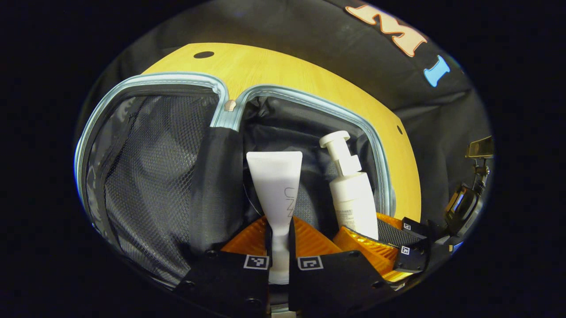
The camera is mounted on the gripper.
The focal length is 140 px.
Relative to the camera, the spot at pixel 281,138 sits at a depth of 19.7 cm.
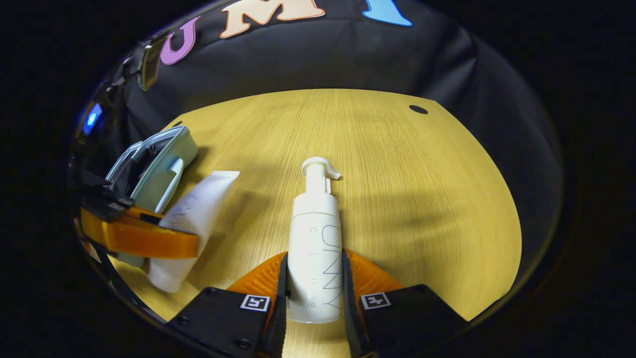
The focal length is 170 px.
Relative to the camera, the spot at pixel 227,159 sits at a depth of 27.2 cm.
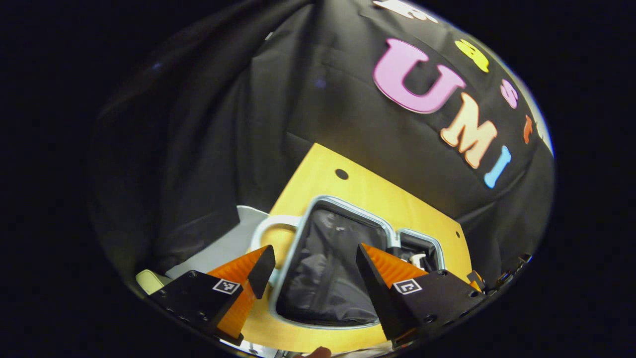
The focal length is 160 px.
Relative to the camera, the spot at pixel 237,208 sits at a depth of 103.3 cm.
